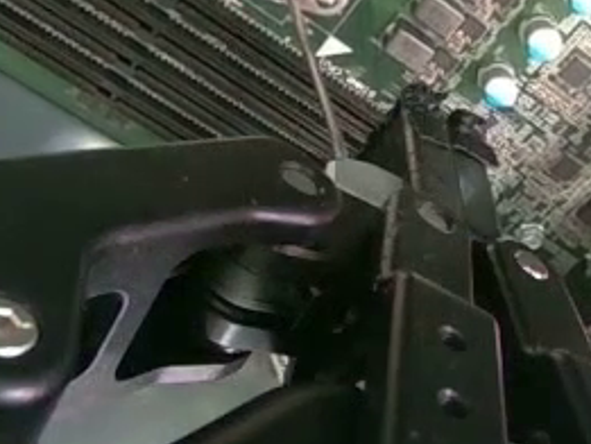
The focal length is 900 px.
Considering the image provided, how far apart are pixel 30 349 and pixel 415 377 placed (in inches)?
1.33

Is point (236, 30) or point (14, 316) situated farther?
point (236, 30)

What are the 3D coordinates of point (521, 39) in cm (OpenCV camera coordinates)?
(5.2, -4.2, 20.4)

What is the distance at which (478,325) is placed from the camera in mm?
96

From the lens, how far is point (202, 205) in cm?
9.8

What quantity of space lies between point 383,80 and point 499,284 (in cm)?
10.7

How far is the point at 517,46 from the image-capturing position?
20.6cm

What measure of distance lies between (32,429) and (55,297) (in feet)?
0.036

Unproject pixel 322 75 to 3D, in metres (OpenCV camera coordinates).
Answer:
(0.007, -0.035, 0.214)

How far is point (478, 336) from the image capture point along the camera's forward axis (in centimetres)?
9.4

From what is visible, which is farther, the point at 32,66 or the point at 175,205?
the point at 32,66

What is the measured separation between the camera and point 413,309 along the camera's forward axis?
93 mm

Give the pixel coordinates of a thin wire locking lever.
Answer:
(313, 71)

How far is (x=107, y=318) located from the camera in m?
0.095

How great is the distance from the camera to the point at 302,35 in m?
0.205

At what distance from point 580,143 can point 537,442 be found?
13.9cm

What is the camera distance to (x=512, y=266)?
120 millimetres
